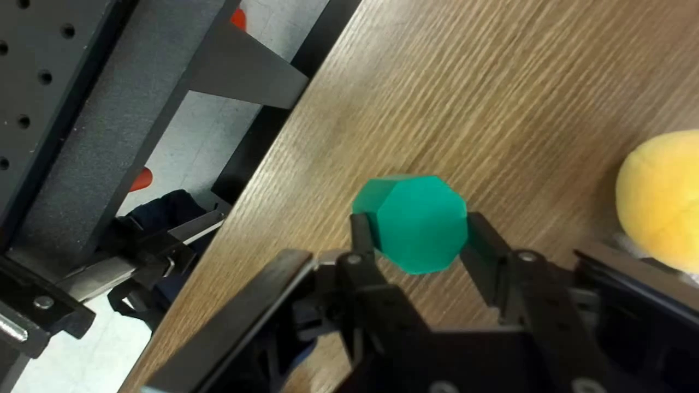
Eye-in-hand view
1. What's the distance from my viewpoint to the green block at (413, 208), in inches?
Its depth is about 6.4 inches.
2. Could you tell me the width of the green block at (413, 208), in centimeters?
About 5.2 centimeters.
